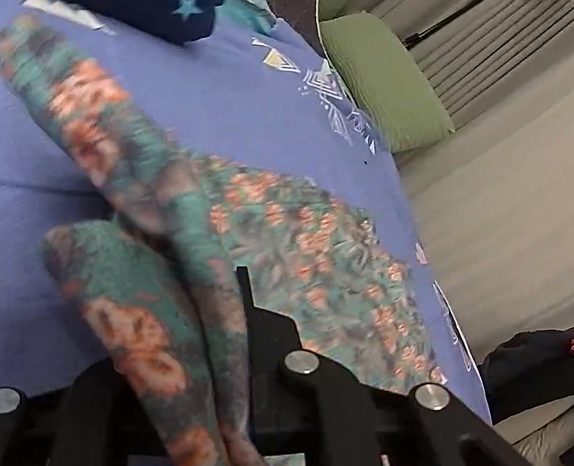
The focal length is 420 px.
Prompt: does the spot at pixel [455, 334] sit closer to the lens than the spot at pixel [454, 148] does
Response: Yes.

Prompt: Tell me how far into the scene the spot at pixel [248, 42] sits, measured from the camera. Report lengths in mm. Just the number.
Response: 542

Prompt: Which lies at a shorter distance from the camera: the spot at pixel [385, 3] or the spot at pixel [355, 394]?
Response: spot at pixel [355, 394]

